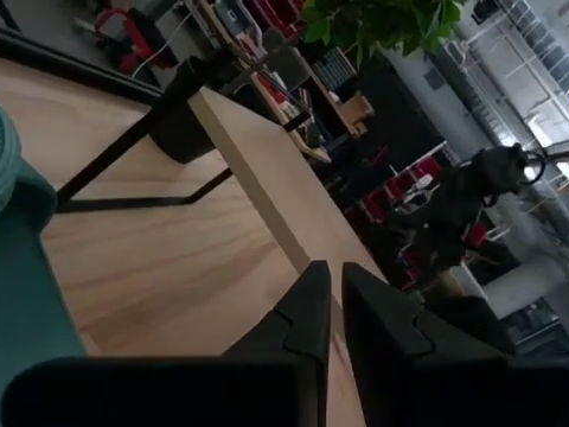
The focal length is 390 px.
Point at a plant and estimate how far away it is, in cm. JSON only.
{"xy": [407, 25], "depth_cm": 42.4}
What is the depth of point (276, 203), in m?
0.252
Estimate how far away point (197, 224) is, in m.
0.449
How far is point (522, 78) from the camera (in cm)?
392.0
